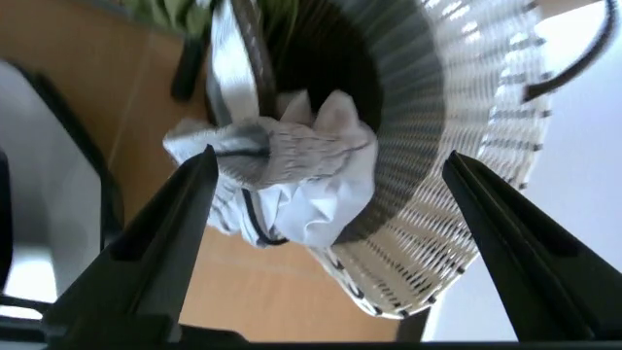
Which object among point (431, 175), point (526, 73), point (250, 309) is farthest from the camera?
point (250, 309)

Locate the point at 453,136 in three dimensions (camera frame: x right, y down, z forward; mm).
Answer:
(216, -60, 462)

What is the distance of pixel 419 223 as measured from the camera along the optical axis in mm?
476

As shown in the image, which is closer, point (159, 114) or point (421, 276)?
point (421, 276)

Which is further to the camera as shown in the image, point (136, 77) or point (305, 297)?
point (305, 297)

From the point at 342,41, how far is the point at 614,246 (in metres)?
0.622

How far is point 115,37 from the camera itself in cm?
55.2

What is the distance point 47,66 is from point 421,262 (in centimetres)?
67.8

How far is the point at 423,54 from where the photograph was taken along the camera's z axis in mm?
491

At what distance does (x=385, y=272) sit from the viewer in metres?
0.447

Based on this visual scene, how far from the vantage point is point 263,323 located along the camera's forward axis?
2.513 feet

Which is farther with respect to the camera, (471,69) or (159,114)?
(159,114)

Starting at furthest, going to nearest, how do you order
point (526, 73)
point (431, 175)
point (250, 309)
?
point (250, 309) → point (431, 175) → point (526, 73)

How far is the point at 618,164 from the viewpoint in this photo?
1.893 ft

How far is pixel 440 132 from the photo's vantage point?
48.2 cm

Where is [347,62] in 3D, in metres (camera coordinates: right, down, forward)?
(0.080, -0.230, 0.631)

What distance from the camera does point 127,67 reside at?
22.38 inches

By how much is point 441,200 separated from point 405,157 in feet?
0.393

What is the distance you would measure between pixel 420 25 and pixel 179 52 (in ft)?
1.409

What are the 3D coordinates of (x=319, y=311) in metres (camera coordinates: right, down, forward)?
(0.031, 0.353, 0.825)

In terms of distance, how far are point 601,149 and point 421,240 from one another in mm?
460

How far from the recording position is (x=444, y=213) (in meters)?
0.438

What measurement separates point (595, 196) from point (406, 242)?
42.7cm
